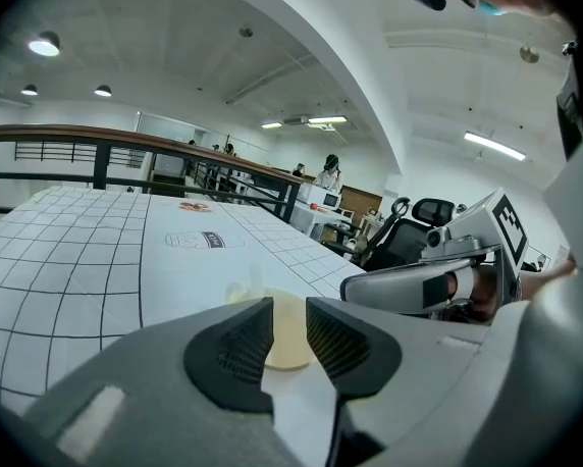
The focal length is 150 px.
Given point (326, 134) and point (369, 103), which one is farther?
point (326, 134)

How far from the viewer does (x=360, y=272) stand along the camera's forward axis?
1.509 ft

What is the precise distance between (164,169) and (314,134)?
5333mm

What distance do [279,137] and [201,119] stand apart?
3017 millimetres

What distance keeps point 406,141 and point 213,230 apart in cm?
420.1

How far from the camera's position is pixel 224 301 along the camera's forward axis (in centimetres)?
21.4

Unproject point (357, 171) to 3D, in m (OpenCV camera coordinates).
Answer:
(1.899, -1.757, 4.057)

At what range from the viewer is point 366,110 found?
144.4 cm

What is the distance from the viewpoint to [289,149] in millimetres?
5289

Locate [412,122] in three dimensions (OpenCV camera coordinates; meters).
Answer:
(2.733, -2.430, 2.459)

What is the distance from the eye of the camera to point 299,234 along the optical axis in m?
0.64

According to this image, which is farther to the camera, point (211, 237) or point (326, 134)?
point (326, 134)

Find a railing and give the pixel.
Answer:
[111,146]

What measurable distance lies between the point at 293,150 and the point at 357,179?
263.5 centimetres

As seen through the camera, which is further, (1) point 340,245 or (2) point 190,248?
(1) point 340,245

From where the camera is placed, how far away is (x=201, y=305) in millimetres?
189

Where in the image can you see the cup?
(289, 339)

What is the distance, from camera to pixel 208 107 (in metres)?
3.88

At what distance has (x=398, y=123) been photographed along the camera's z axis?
2.05 m
